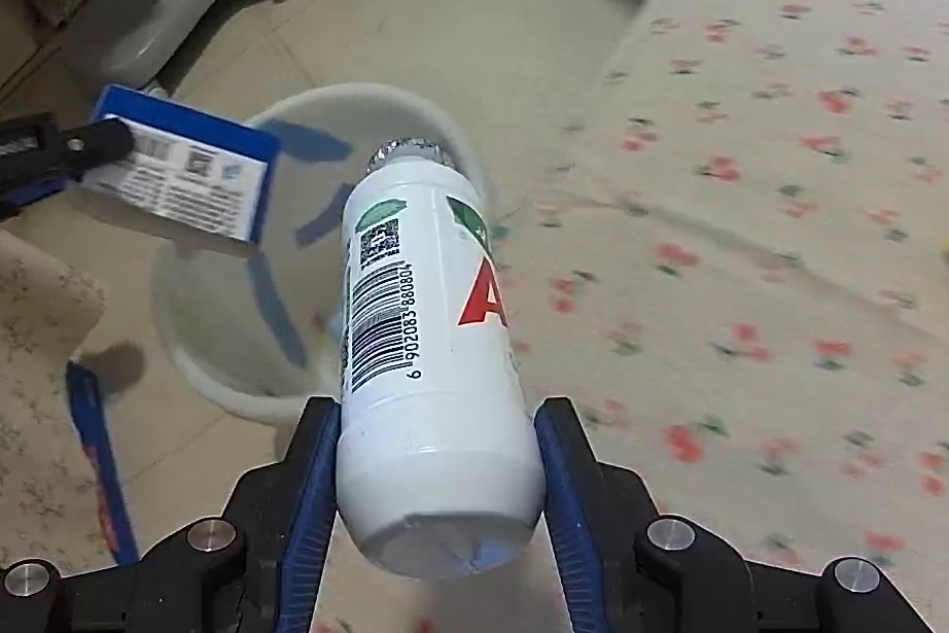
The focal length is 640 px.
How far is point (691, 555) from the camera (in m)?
0.068
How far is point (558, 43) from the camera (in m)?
0.752
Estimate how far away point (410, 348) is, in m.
0.109
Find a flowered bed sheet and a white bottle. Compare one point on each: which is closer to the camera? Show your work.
Flowered bed sheet: pixel (863, 71), depth ~ 22.6 cm
White bottle: pixel (440, 485), depth ~ 9.0 cm
Compare the depths: 9.0 < 22.6
Closer: white bottle
